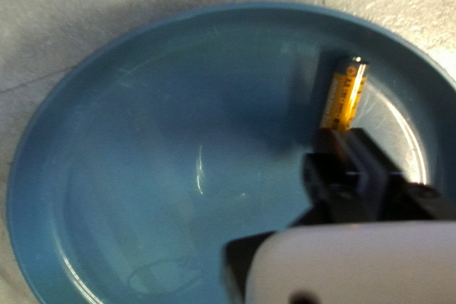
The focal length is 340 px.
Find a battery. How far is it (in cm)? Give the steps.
Position in the image: (347, 90)
Endpoints: (329, 89), (359, 98)
Span in the image = sqrt((359 - 329)^2 + (98 - 89)^2) = 31 px
Real span: about 1.4 cm
Depth = focal length * real span / span in the image = 340 * 1.4 / 31 = 15.4 cm
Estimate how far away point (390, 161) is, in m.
0.126
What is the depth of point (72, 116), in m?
0.170
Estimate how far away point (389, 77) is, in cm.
15.9
